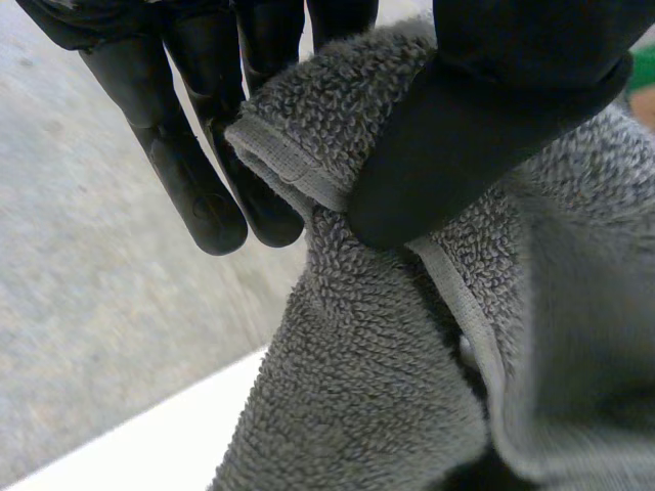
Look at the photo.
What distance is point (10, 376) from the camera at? Roughly 49.9 centimetres.
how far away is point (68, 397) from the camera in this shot Roughly 52.5 centimetres.
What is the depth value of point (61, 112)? Roughly 53.1 centimetres.
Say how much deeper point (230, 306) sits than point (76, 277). Roughly 9.3 centimetres.
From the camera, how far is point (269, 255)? Roughly 65.7 centimetres.
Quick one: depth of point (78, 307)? Roughly 53.3 centimetres.
